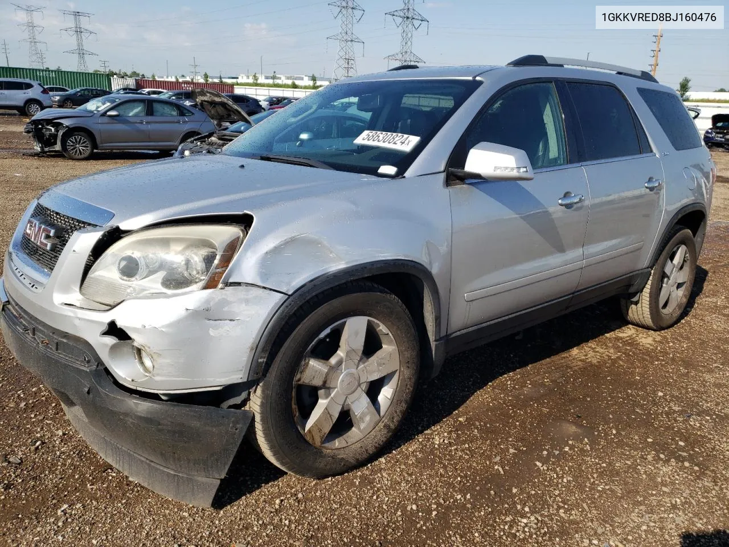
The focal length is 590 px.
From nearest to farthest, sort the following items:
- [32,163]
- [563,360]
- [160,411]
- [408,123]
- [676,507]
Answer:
1. [160,411]
2. [676,507]
3. [408,123]
4. [563,360]
5. [32,163]

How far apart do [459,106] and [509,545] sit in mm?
1979

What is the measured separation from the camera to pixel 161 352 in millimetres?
2041

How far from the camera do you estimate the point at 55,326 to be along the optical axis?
222 cm

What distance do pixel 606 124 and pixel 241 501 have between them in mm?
3023

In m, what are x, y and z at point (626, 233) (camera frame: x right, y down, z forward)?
(1.66, -0.25, 3.75)

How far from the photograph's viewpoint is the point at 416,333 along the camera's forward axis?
271 cm

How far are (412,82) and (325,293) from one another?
1610mm

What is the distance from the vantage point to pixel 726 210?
34.6ft

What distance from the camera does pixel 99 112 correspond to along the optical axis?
1386 cm

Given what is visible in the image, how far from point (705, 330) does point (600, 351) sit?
1.16 m

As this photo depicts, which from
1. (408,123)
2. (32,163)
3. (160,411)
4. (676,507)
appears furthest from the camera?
(32,163)

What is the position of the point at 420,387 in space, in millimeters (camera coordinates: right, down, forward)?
(327, 673, 3496)

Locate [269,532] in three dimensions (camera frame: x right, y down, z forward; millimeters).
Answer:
(-367, 1002, 2295)

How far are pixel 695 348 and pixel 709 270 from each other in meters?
2.62

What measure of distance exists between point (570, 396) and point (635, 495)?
2.95ft

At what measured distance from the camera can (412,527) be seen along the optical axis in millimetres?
2357

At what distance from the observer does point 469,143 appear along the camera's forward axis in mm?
2875

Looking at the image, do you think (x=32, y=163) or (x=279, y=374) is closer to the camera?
(x=279, y=374)

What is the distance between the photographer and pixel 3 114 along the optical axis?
3055 centimetres

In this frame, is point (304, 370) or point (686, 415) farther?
point (686, 415)

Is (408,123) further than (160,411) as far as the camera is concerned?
Yes

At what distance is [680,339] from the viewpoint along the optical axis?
14.6 ft
